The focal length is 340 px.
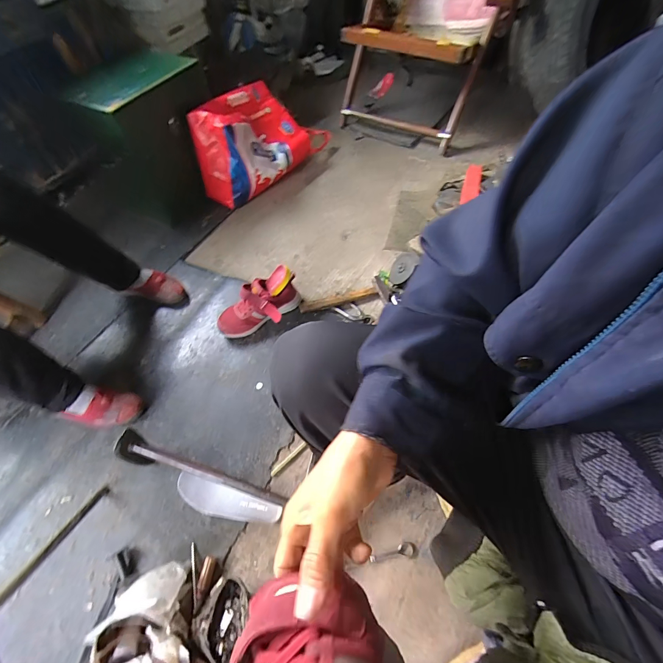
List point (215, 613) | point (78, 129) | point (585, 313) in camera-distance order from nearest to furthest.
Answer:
point (585, 313) < point (215, 613) < point (78, 129)

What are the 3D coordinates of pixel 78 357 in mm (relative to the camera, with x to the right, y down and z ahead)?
(-611, 63, 828)

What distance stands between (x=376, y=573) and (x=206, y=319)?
2.236 ft

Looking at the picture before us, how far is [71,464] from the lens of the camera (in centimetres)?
70.5

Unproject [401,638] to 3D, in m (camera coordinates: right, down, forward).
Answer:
(0.112, 0.490, 0.548)

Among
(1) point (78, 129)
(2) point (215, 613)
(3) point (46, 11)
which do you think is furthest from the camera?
(1) point (78, 129)

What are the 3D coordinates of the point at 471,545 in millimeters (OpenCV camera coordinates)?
(170, 258, 415)

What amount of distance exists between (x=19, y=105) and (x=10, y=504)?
3.195ft

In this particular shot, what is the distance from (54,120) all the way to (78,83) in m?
0.134

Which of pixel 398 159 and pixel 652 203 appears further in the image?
pixel 398 159

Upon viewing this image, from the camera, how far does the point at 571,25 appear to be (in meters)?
0.716

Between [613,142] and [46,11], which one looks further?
[46,11]

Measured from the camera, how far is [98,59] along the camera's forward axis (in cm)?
94.9

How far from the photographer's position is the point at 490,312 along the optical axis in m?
0.308

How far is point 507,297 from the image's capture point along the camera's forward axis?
0.964 feet

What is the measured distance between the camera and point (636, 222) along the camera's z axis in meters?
0.165

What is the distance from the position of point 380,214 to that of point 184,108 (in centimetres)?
59.0

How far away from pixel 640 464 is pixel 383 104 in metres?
1.127

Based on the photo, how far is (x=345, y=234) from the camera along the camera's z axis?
3.320 feet

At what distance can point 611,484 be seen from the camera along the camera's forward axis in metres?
0.233

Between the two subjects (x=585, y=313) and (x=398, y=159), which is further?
(x=398, y=159)

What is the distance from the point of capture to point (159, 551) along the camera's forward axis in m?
0.622

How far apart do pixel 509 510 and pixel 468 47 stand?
2.945ft
